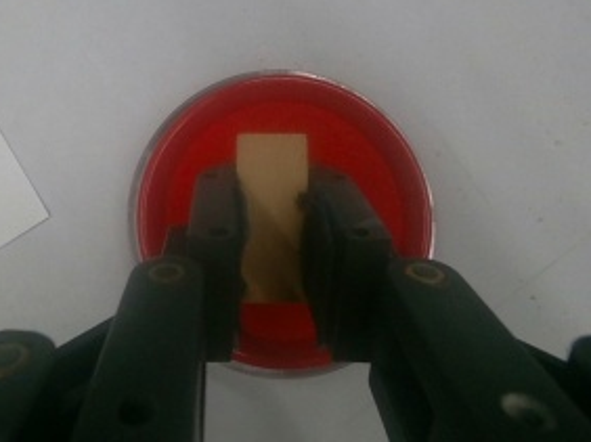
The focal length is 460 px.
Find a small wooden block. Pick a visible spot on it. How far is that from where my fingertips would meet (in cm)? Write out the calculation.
Where the fingertips would meet: pixel (267, 216), depth ≈ 11.2 cm
Small wooden block: pixel (271, 153), depth ≈ 9.4 cm
Ahead = object depth − fingertip depth = 9.4 − 11.2 = -1.8 cm
Right of the fingertips ≈ -0.1 cm
Down from the fingertips ≈ -1.4 cm
Total distance = √(ahead² + right² + down²) = √((-1.8)² + (-0.1)² + (-1.4)²) = 2.3 cm
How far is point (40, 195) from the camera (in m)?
0.13
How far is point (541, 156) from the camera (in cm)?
13.7
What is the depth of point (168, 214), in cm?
11.8
